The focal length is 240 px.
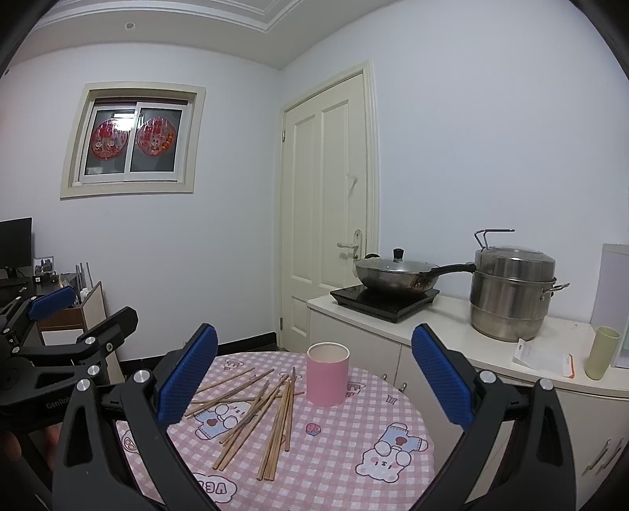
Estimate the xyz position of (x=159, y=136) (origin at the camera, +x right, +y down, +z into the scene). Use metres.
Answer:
(-1.138, -0.884, 1.374)

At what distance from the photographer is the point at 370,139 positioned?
1176 millimetres

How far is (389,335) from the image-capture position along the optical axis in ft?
2.000

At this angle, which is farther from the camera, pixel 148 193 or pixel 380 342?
pixel 148 193

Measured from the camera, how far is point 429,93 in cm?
87.4

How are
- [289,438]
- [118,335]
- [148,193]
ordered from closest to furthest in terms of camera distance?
[118,335]
[289,438]
[148,193]

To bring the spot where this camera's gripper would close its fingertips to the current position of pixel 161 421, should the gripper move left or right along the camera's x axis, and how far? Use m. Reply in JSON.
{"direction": "left", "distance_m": 0.052}

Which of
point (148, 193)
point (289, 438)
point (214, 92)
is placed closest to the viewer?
point (289, 438)

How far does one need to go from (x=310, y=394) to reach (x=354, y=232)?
3.330 feet

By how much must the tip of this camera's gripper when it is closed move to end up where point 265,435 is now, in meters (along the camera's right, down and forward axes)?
(-0.082, 0.265, 0.194)

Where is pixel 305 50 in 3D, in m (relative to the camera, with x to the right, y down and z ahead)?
(-0.071, -1.774, 1.537)

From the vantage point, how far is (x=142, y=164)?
4.369 ft

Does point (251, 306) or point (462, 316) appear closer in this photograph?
point (462, 316)

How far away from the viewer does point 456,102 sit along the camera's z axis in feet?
2.568

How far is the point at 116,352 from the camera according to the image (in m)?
1.214

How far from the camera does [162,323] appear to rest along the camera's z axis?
4.791 feet

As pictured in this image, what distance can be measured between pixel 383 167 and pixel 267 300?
4.582 ft

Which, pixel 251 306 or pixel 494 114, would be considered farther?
pixel 251 306

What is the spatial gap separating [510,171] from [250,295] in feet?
6.169

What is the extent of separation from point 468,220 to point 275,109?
1789 mm

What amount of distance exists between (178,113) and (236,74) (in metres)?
0.597

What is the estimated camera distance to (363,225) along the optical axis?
1.278 meters

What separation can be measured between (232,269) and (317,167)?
3.200 feet

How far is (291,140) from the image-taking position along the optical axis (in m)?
1.745

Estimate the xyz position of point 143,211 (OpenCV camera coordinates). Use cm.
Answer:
(-114.3, -30.2, 132.7)

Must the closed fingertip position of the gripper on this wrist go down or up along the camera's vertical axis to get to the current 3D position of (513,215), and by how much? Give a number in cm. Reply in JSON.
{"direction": "up", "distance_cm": 19.2}

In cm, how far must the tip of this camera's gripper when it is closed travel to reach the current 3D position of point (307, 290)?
159.0
